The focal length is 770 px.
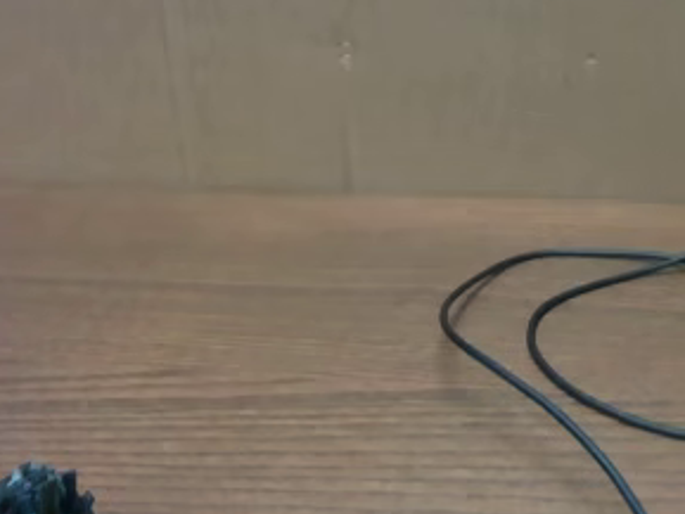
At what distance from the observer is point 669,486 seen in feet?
1.075

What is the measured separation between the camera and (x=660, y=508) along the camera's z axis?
31.9 centimetres

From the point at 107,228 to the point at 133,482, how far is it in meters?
0.301

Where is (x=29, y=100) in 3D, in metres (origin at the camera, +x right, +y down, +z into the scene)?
(-0.265, -0.136, 0.704)

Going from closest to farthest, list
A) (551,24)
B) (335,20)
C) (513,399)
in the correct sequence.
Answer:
1. (513,399)
2. (551,24)
3. (335,20)

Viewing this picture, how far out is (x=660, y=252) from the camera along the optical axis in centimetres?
51.4

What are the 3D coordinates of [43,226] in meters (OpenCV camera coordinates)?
(-0.230, -0.025, 0.644)

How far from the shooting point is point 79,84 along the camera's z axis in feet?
2.243

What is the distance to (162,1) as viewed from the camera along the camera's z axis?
0.631 meters

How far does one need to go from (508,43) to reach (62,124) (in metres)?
0.392

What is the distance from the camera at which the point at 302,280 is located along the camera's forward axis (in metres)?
0.529

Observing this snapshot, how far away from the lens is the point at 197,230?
61.5cm

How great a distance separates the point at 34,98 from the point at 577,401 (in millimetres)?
538

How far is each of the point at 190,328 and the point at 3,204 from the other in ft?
0.960

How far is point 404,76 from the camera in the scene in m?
0.603

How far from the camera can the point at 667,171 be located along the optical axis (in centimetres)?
57.8

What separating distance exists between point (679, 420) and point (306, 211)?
349 mm

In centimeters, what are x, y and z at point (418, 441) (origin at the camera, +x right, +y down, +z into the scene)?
(3.8, 8.9, 37.4)

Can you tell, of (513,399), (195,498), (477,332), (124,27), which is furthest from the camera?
(124,27)

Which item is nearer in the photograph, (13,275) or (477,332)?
(477,332)

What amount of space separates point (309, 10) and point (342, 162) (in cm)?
12.5

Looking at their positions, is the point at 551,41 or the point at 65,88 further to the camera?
the point at 65,88

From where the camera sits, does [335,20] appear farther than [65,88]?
No
